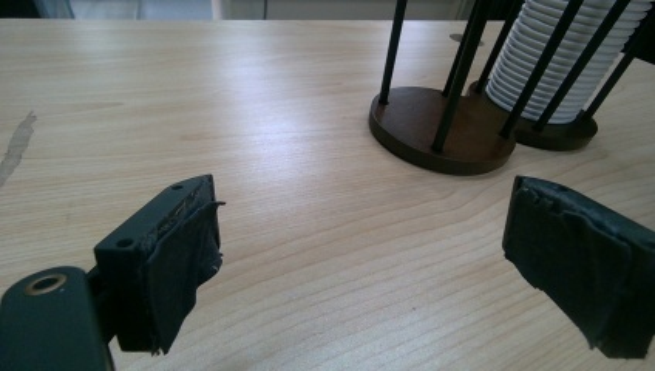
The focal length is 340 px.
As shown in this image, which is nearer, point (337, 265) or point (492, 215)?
point (337, 265)

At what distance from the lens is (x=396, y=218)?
0.603ft

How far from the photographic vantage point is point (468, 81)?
34.9 cm

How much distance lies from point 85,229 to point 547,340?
0.687 feet

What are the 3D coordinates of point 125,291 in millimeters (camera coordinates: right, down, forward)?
(-38, 20, 63)

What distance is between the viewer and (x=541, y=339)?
0.140 metres

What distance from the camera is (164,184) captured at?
0.182 m

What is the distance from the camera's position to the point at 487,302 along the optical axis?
5.91 inches

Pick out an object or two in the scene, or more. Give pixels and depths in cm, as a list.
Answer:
- dark scuff [20,142]: 19.4 cm

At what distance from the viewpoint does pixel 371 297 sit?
145mm

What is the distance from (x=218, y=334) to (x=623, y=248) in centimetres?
12.4

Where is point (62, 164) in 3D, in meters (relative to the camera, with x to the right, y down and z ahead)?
(-0.147, -0.012, 0.185)

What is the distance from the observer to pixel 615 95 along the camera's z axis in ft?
1.217

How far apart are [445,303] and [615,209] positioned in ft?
0.498

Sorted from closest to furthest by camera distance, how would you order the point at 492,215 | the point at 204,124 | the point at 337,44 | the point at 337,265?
the point at 337,265 → the point at 492,215 → the point at 204,124 → the point at 337,44

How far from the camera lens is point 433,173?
21.9 centimetres

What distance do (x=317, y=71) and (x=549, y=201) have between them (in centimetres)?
27.1

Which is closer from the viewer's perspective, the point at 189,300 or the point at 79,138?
the point at 189,300
